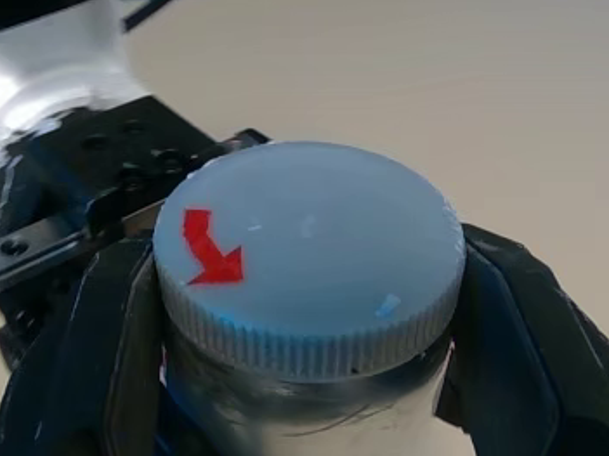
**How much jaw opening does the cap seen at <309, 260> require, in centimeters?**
About 4.8 cm.

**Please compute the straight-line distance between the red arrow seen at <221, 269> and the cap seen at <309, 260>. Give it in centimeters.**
It comes to 1.4 cm.

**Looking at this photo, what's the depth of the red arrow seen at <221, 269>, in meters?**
Maybe 0.106 m.

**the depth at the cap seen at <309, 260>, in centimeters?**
I'd say 10.6 cm.

